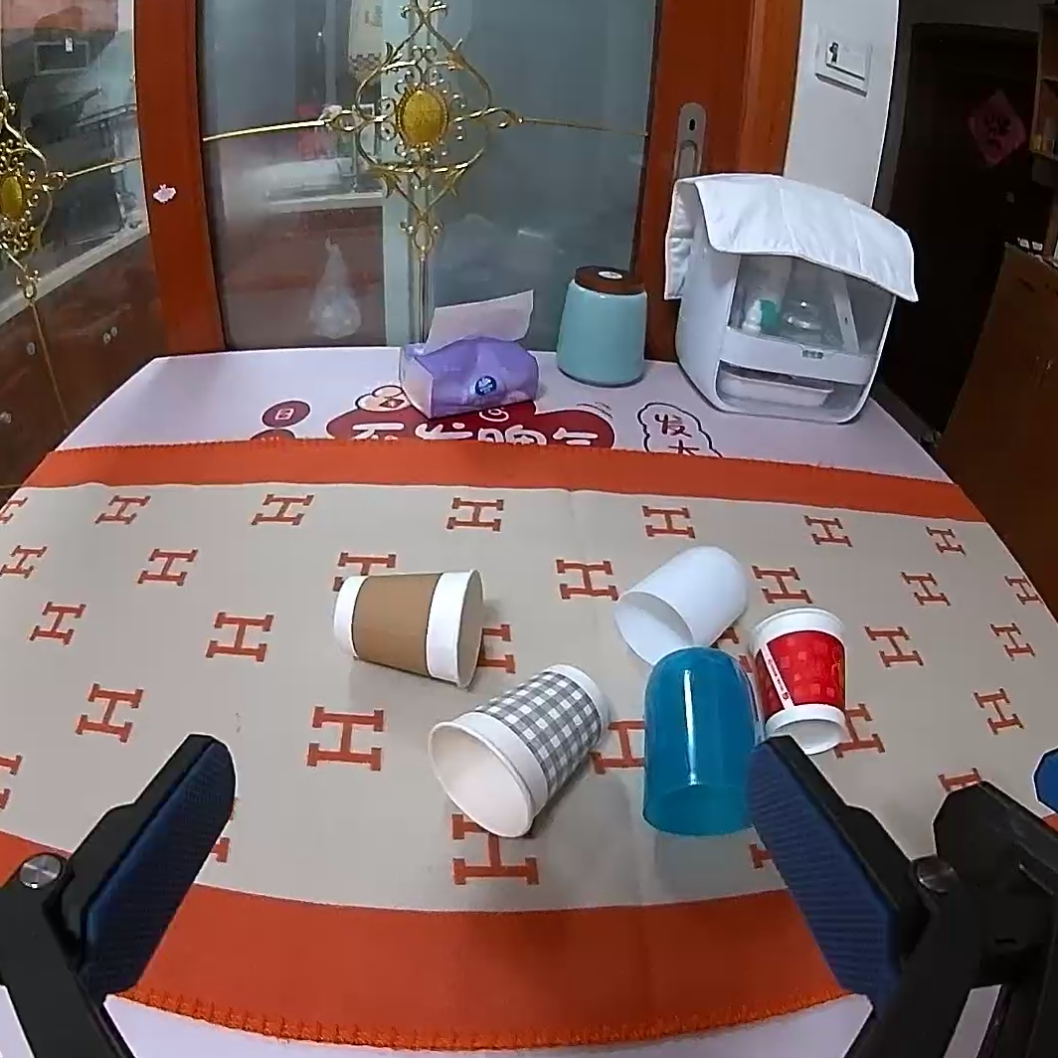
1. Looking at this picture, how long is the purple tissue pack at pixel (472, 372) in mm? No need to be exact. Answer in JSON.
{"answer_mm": 158}
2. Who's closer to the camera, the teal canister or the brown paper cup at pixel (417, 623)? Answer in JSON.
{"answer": "brown paper cup"}
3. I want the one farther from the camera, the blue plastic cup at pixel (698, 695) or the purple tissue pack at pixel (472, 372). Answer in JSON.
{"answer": "purple tissue pack"}
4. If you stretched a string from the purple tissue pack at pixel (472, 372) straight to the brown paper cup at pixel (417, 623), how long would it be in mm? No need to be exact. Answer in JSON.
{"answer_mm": 379}
